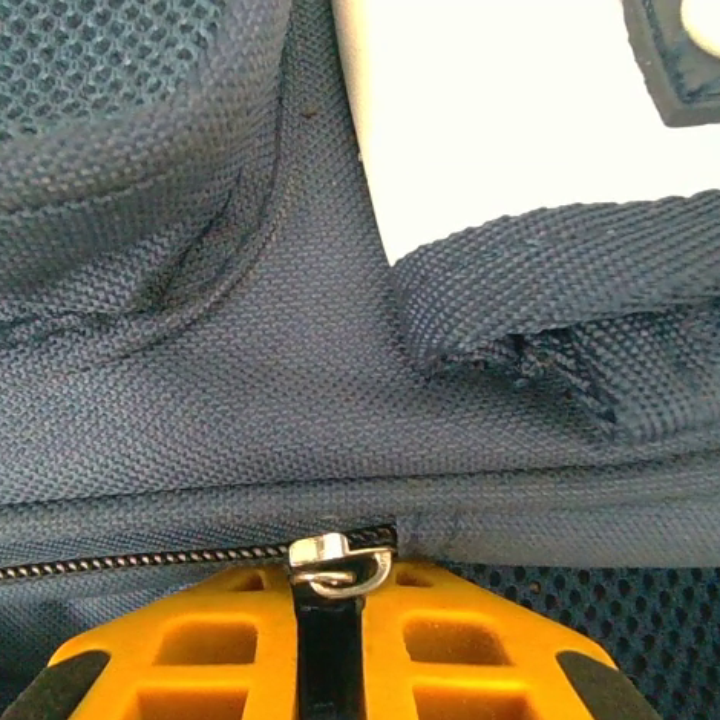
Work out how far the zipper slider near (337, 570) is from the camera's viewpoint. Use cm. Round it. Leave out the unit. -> 7
